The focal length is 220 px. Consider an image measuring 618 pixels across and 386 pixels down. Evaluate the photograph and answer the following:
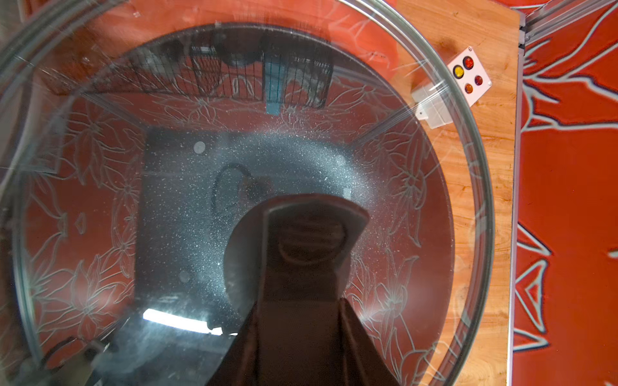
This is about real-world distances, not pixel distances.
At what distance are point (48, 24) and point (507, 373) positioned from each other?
1.920 feet

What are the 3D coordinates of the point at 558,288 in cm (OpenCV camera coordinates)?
(40.6, 14.9, 34.2)

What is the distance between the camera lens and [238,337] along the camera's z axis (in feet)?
0.243

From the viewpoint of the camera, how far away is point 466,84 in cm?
27.2

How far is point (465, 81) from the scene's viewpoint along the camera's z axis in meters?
0.273

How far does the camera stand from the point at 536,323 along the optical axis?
362 millimetres

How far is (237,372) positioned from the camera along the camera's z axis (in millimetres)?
61

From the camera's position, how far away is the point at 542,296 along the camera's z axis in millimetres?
359

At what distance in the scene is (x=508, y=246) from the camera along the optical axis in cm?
33.5

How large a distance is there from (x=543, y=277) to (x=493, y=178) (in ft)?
0.627

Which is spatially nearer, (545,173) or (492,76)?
(492,76)

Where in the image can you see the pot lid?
[133, 200]

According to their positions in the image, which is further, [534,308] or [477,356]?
[534,308]

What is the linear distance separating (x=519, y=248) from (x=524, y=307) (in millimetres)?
95

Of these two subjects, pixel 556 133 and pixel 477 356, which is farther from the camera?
pixel 556 133

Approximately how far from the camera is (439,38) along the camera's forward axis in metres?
0.311

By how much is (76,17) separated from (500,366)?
1.847 feet

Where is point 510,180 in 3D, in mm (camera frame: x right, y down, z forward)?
(329, -11, 341)

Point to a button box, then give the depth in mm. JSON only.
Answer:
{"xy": [468, 75], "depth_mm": 275}
